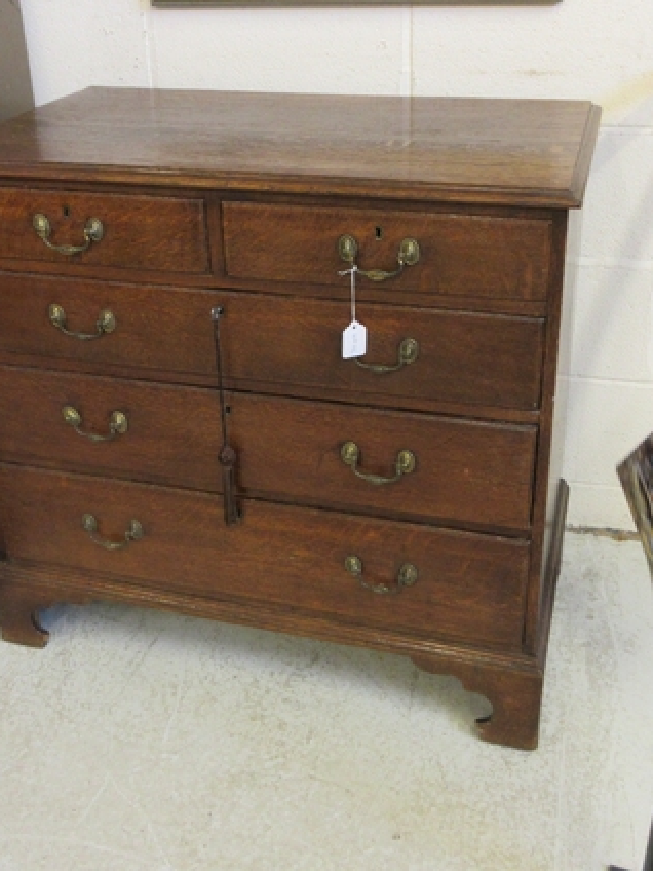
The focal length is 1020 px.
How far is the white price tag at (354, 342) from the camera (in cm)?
133.2
